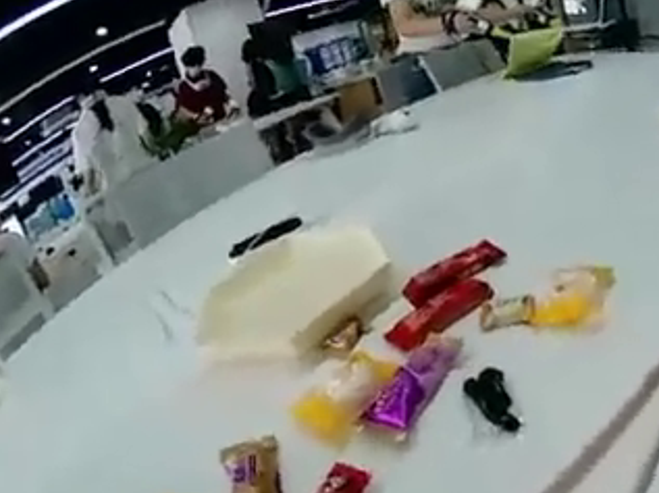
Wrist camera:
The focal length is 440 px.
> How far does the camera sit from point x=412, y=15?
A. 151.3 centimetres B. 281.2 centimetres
A
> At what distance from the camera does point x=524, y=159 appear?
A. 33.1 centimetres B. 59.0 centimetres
B
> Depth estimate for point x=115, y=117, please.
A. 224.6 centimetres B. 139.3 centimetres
A
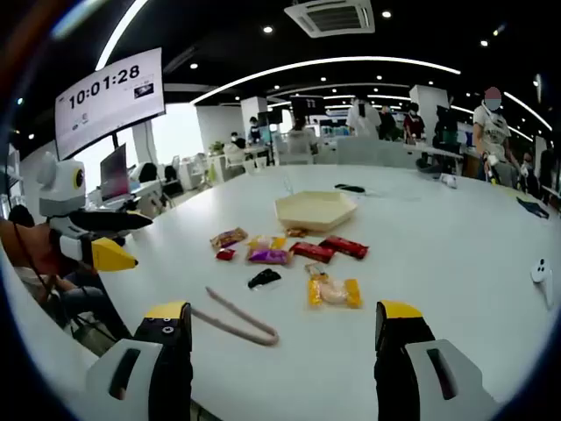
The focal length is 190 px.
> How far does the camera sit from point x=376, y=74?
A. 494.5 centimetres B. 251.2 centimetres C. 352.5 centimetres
C
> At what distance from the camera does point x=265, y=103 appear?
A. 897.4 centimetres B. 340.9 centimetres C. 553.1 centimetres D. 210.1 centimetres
C
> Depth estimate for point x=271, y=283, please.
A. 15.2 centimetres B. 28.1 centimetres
B
